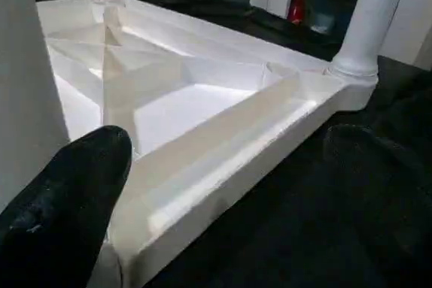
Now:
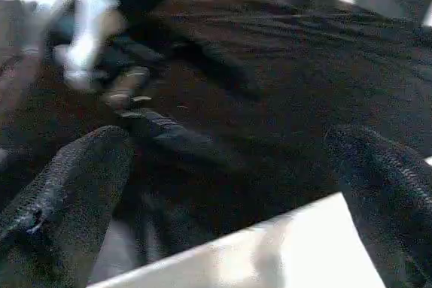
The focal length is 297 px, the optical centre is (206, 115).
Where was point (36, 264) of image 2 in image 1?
on the gripper
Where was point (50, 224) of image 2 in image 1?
on the gripper
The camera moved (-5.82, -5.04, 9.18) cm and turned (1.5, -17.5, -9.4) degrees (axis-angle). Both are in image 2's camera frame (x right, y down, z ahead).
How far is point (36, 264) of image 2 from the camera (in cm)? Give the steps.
Same point in image 1: it moves with the camera, so can't triangulate
Depth ≈ 5.5 cm
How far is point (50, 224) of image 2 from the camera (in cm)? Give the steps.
Same point in image 1: it moves with the camera, so can't triangulate
Depth ≈ 5.7 cm
